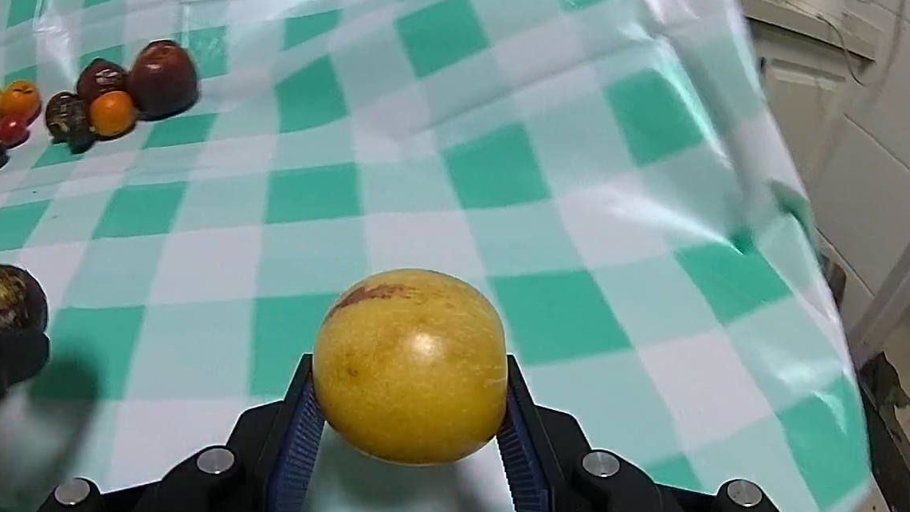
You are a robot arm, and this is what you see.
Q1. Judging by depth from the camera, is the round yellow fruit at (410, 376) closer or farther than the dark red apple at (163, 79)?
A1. closer

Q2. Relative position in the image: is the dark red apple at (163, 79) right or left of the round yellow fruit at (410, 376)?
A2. left

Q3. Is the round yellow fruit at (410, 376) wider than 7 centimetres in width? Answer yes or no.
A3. No

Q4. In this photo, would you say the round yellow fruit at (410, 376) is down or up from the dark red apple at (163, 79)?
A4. down

